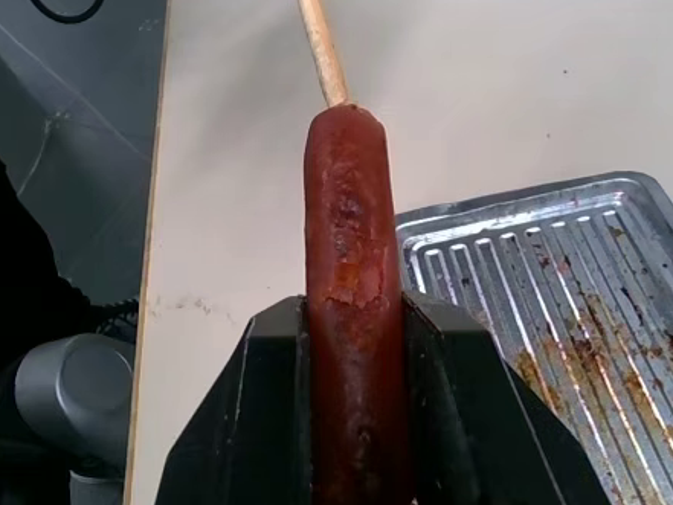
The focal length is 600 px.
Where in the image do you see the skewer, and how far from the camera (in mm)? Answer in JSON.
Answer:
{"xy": [312, 3], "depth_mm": 148}

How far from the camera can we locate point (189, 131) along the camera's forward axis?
39.0cm

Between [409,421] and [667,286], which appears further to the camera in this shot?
[667,286]

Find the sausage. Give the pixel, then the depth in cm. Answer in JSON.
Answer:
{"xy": [353, 278], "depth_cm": 8.9}

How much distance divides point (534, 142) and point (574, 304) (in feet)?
0.326

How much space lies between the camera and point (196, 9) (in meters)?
0.476

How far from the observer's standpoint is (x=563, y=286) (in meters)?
0.266

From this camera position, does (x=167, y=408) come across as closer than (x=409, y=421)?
No

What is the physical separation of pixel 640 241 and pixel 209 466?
0.255m

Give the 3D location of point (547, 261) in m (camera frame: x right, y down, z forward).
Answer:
(0.095, 0.004, 0.274)

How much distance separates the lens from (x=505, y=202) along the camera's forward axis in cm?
28.8

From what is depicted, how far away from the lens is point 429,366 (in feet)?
0.243

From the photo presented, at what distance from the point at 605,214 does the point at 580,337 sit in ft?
0.212

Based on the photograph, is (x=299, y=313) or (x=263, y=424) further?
(x=299, y=313)

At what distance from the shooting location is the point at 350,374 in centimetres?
8.2

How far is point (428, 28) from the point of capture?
0.398 metres

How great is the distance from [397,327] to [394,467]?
1.9cm

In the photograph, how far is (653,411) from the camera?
0.233 m

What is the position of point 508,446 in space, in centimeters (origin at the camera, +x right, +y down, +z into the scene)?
(1.8, 2.0, 6.2)
